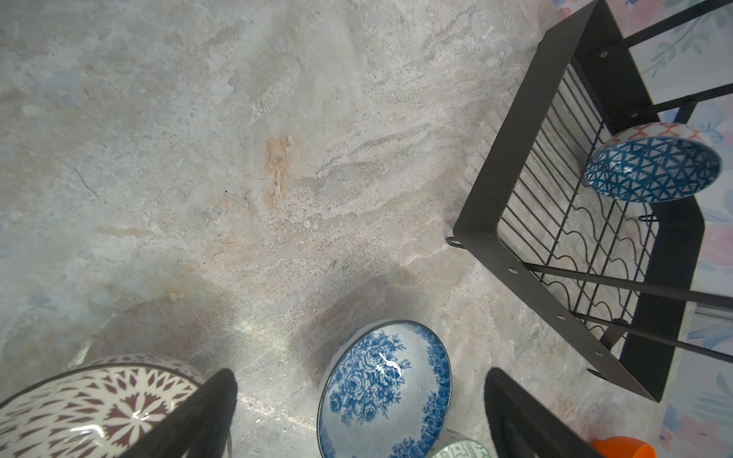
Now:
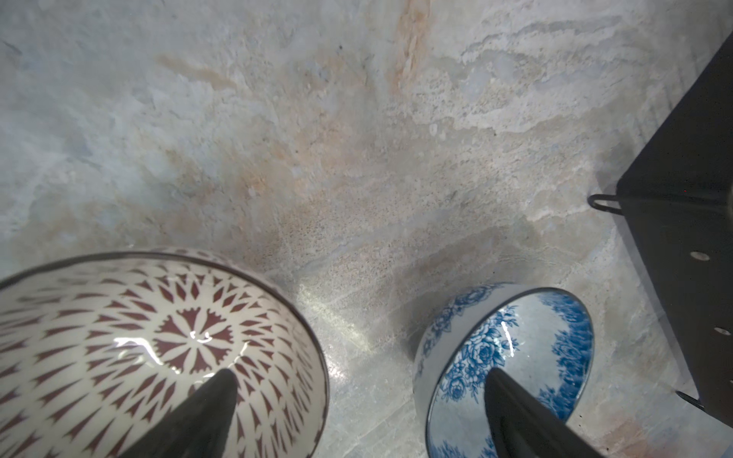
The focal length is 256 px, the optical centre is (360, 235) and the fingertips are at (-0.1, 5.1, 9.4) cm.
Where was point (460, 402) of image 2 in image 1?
[373, 422]
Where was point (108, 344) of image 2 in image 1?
[66, 437]
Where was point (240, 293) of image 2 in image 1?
[167, 375]
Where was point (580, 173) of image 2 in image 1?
[433, 224]
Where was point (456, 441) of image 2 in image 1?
[366, 454]
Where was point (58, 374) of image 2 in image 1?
out of view
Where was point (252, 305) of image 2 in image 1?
[178, 382]
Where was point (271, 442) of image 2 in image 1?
out of view
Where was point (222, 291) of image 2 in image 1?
[154, 376]
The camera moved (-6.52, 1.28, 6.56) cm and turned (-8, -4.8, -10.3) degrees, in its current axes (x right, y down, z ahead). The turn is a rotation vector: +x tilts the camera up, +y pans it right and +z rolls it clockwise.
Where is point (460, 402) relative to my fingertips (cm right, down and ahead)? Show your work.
In image 1: (373, 422)
Lens distortion: small
Without the rotation = (373, 422) rotated by (8, 4.8, 10.3) degrees = (365, 374)
Parallax in x = 365 - 460 = -95 px
Pixels from centre = 365 - 360 = 5 px
Depth = (focal length * move right - pixels from centre * move ahead) / parallax = (256 * (-6.52) - 5 * 6.56) / (-95) = (-1669.12 - 32.8) / (-95) = -1701.92 / (-95) = 17.9 cm
Right of the camera ~ 7.0 cm
Down from the camera ~ 11.0 cm
From the fingertips = (right, down, depth) - fingertips = (7.0, 11.0, 17.9) - (-0.1, 5.1, 9.4) = (7.1, 5.9, 8.5) cm
Between the fingers? no
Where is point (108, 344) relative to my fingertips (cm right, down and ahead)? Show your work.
In image 1: (66, 437)
Lens distortion: small, but non-square pixels can throw off triangulation
Estimated depth ~ 11.2 cm
Right of the camera ~ -11.1 cm
Down from the camera ~ 4.5 cm
From the fingertips = (right, down, depth) - fingertips = (-11.1, 4.5, 11.2) - (-0.1, 5.1, 9.4) = (-11.0, -0.6, 1.8) cm
Between the fingers? no
